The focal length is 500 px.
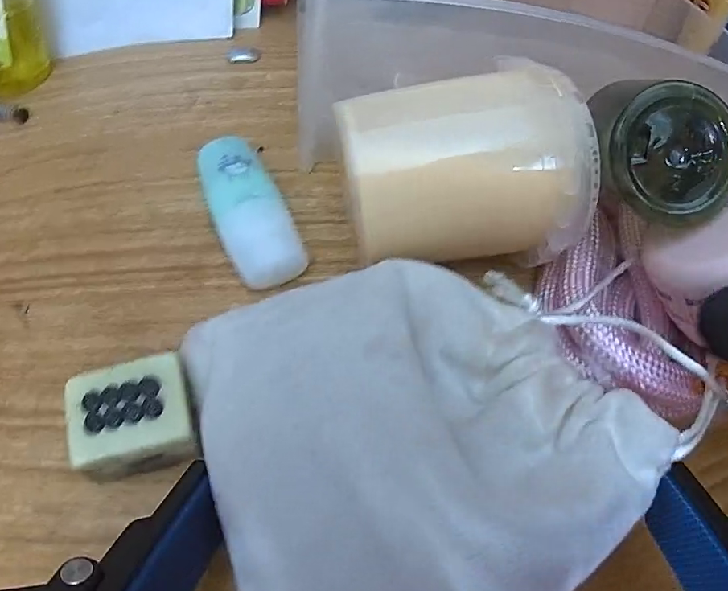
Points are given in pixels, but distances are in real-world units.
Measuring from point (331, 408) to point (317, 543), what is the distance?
0.030 metres

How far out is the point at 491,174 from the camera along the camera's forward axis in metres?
0.119

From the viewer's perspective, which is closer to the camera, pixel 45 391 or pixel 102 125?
pixel 45 391

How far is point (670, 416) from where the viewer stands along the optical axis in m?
0.121

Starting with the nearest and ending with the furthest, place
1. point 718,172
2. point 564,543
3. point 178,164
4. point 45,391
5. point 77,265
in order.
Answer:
1. point 564,543
2. point 718,172
3. point 45,391
4. point 77,265
5. point 178,164

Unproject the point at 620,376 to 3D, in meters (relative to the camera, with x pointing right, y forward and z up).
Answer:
(0.070, 0.122, -0.022)

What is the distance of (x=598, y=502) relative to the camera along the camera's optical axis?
85 mm

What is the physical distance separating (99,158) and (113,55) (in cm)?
10.9

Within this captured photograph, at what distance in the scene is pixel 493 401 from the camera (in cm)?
10.4

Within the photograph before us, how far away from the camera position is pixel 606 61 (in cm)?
15.3

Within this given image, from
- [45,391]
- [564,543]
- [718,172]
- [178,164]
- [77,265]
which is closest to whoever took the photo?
[564,543]

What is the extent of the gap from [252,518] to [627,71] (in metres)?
0.193

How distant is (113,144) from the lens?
0.644ft

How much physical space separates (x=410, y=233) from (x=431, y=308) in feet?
0.065

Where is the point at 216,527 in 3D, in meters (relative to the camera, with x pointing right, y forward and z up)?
(-0.035, 0.100, -0.051)

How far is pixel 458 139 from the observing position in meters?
0.121

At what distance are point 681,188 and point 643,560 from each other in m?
0.106

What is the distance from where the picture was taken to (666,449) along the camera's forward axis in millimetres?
89

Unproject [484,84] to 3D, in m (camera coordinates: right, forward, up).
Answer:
(0.033, 0.130, 0.061)

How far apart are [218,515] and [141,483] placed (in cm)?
3.1

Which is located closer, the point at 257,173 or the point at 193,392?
the point at 193,392

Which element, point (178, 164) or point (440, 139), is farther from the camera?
point (178, 164)

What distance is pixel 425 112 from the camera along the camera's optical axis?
127mm
